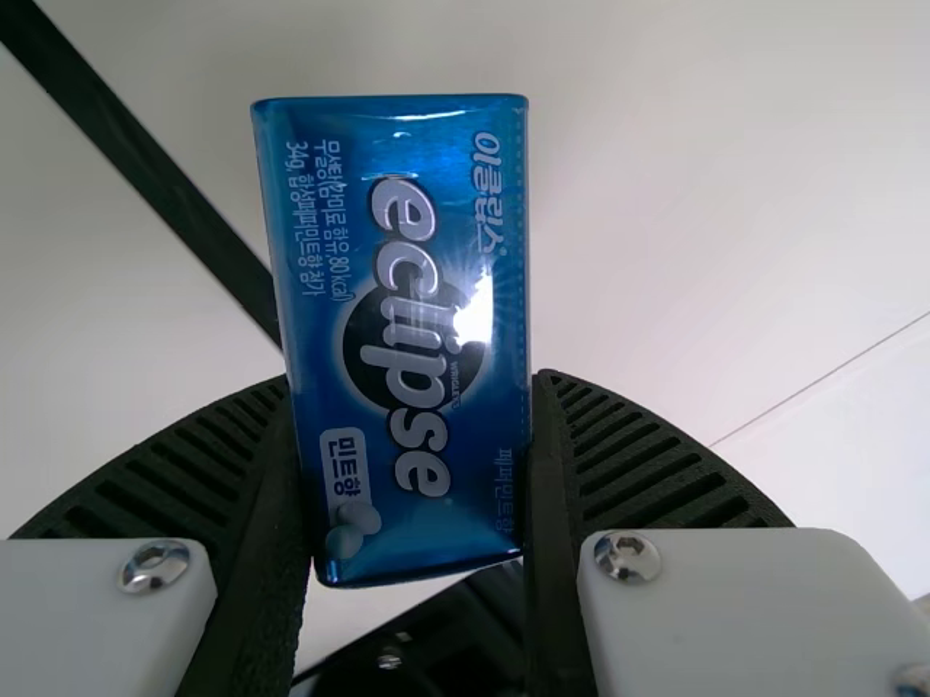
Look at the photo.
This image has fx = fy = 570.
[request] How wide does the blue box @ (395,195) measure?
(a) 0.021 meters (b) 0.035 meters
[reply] (b) 0.035 meters
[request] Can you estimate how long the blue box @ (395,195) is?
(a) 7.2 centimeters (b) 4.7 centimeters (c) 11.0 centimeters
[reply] (a) 7.2 centimeters
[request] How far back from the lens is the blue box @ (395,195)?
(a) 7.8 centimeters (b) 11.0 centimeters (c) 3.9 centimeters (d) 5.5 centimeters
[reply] (a) 7.8 centimeters
